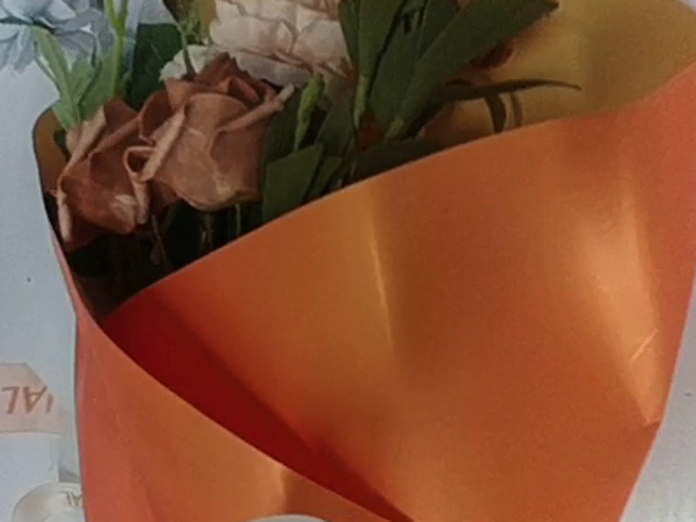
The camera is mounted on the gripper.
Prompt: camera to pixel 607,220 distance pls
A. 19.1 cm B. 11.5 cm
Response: B

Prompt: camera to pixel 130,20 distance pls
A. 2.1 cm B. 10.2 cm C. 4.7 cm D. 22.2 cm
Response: D

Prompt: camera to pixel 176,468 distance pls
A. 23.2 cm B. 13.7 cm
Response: B

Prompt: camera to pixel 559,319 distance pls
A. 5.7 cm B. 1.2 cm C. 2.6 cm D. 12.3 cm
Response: D

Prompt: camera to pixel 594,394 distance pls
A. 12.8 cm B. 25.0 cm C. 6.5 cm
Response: A

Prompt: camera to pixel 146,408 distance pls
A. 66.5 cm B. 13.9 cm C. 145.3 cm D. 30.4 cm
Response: B

